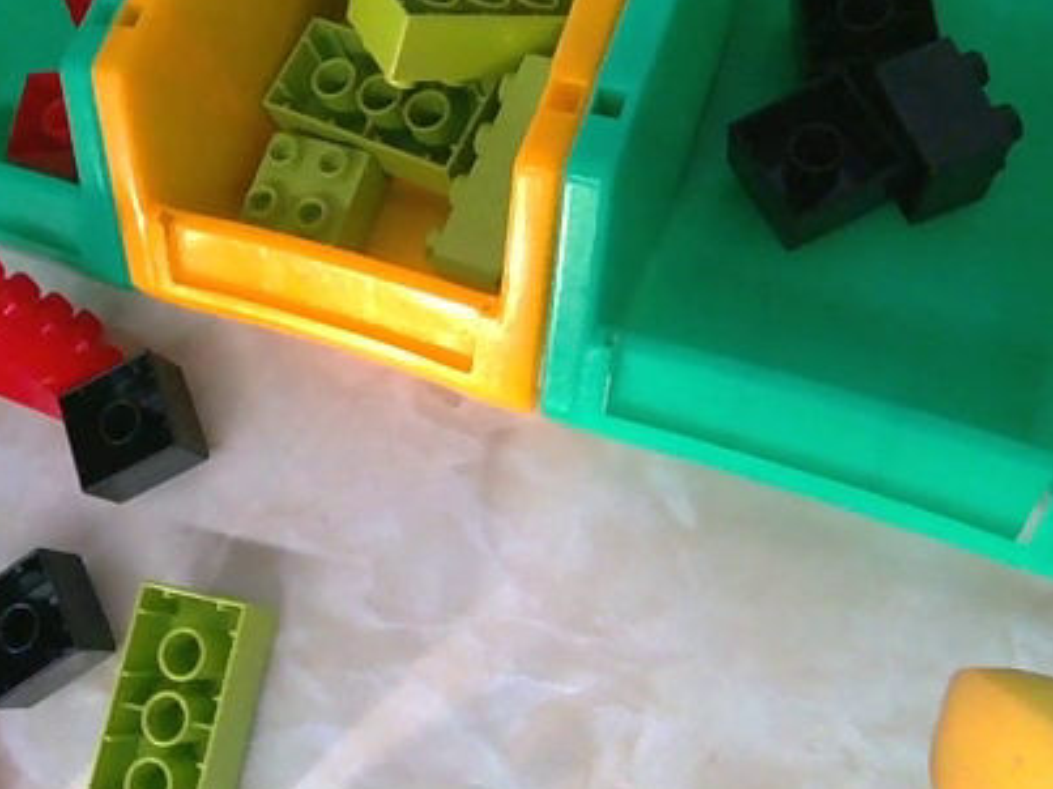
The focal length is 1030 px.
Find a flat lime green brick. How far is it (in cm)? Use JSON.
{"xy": [176, 722], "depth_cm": 26.6}
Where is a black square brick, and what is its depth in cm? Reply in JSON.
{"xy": [134, 419], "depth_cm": 28.7}
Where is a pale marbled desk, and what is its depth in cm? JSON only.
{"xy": [636, 691], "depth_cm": 25.0}
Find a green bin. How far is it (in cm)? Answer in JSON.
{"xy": [819, 416], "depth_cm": 21.6}
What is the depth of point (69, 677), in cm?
28.5
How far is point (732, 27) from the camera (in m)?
0.285
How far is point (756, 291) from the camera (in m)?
0.268
